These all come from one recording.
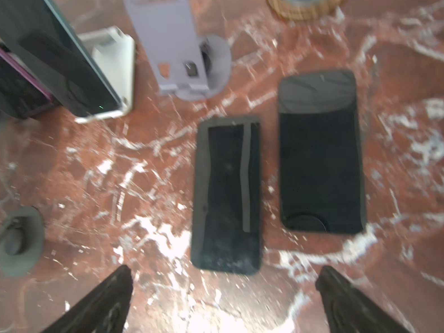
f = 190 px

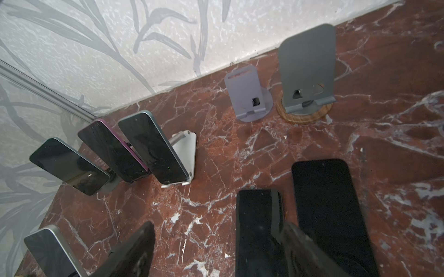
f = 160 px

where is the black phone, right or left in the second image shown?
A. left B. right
A. left
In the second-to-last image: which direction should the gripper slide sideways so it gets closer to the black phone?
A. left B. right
B. right
